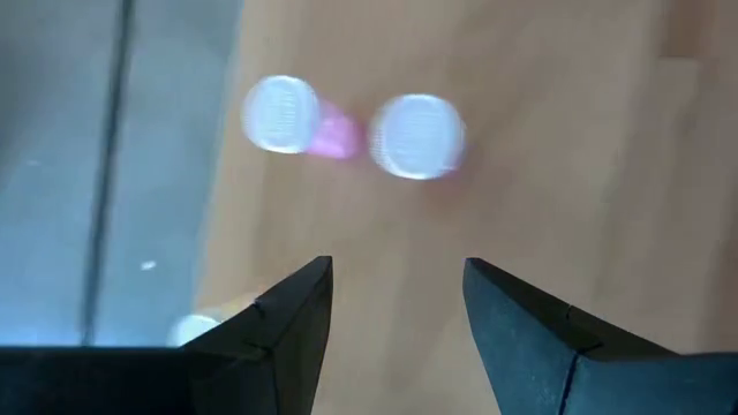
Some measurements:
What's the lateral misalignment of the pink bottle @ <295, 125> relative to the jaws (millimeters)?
36 mm to the left

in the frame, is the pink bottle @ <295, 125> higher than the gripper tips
yes

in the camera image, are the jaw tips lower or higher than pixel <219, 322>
higher

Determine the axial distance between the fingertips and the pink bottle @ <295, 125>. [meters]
0.034 m

